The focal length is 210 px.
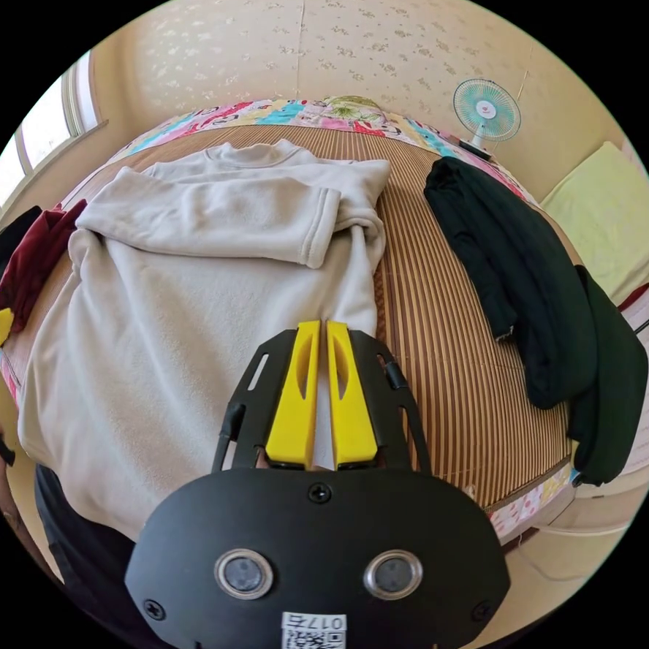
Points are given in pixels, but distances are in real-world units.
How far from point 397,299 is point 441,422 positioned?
0.12 meters

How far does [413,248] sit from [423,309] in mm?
90

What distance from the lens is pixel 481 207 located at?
7.89 inches

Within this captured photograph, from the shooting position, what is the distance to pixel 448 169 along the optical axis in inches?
9.29

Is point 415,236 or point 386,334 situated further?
point 415,236

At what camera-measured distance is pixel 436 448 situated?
0.444ft

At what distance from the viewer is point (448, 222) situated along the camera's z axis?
24.9 cm

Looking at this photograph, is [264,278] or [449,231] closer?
[264,278]

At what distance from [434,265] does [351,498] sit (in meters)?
0.25

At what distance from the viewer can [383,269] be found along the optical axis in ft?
0.70

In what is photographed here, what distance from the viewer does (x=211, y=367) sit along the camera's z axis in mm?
135

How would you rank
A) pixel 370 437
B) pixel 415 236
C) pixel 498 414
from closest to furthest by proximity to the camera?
pixel 370 437
pixel 498 414
pixel 415 236

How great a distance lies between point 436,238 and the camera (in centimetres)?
25.5

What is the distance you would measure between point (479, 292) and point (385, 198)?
19.9cm

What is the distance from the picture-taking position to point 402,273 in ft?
0.70

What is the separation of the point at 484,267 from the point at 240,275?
0.903ft

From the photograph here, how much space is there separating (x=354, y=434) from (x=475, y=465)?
167mm

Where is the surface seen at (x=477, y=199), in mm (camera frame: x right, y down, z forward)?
(206, -170, 203)

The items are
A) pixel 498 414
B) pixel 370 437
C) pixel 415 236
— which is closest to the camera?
pixel 370 437

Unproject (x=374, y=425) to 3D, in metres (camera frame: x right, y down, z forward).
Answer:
(0.018, 0.036, 0.067)

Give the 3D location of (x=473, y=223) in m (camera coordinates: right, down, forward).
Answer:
(0.203, -0.141, 0.220)

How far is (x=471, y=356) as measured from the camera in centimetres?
17.6

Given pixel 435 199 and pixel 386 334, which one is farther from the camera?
pixel 435 199
